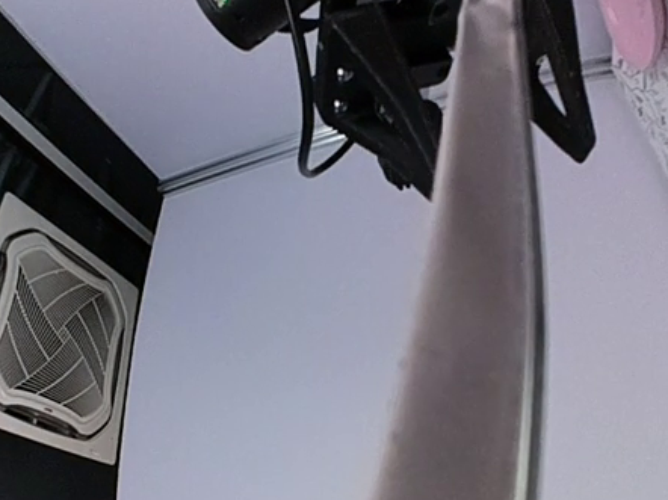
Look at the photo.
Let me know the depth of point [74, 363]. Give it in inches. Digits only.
46.7

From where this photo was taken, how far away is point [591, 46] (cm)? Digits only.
79.0

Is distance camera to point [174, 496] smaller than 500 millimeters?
No.

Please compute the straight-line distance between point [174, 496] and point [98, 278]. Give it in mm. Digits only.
762

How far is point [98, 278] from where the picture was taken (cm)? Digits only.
130.7

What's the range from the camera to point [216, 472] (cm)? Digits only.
72.3

